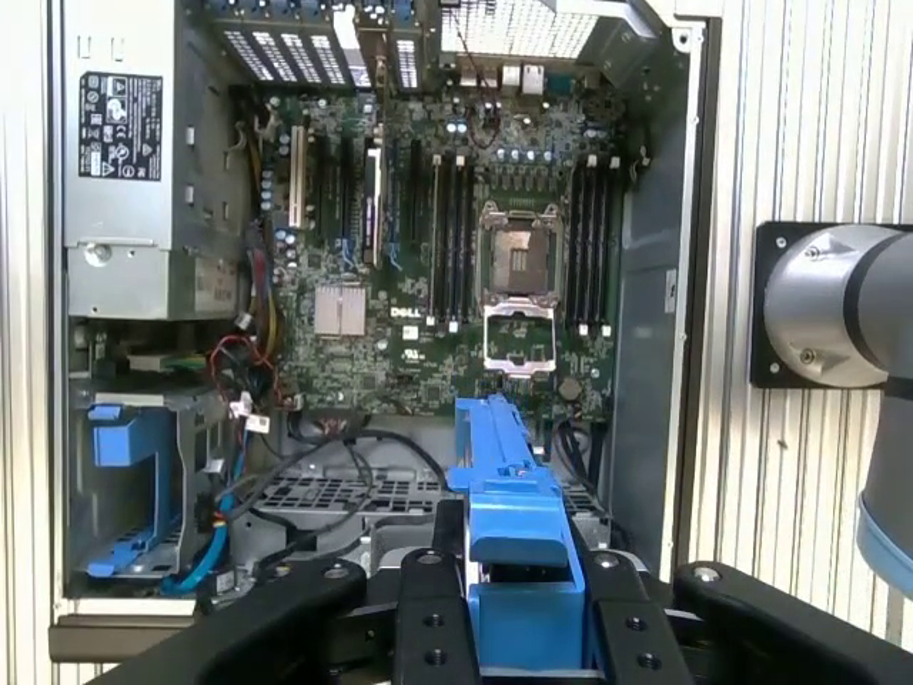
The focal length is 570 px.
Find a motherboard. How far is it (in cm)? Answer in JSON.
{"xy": [442, 224], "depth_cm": 50.7}
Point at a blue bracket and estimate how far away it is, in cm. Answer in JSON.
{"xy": [528, 624], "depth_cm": 10.6}
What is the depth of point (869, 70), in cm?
53.8
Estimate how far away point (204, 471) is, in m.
0.425
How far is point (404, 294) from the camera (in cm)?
51.2
